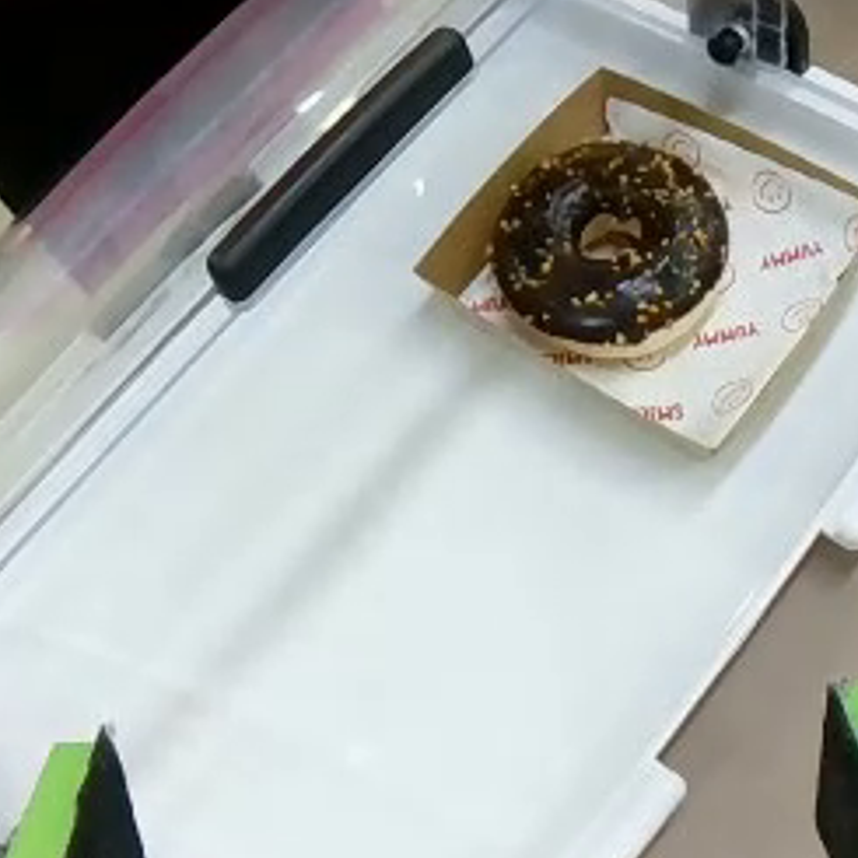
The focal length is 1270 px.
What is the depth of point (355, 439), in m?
0.50
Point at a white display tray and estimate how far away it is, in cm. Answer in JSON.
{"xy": [390, 600], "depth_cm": 46.1}
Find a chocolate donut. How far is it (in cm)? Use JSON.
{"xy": [607, 250], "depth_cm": 49.1}
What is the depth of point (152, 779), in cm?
44.1
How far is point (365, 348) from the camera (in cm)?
51.8
